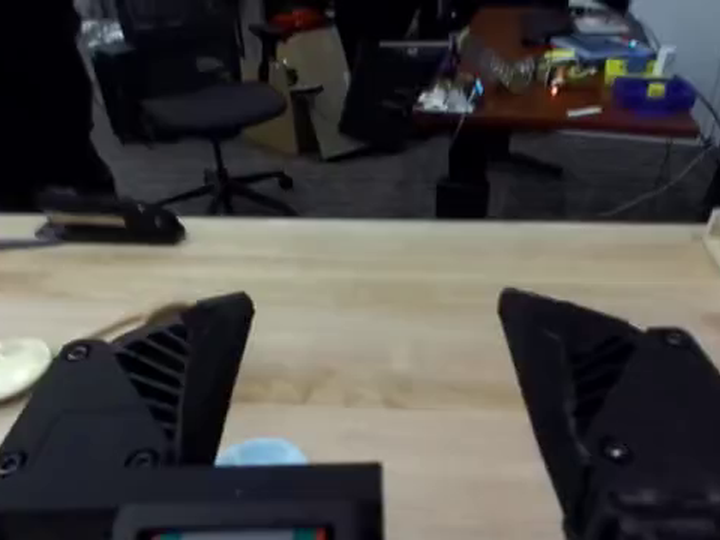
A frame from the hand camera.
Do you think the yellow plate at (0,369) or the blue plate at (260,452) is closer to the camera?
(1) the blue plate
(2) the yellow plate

1

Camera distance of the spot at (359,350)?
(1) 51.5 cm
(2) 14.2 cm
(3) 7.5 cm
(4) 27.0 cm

1

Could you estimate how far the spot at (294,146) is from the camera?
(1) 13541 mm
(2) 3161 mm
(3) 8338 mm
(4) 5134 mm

2

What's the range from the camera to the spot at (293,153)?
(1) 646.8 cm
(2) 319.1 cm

2

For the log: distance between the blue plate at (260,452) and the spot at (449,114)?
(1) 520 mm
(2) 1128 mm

2

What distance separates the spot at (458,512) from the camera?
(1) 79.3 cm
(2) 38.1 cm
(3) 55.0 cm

2

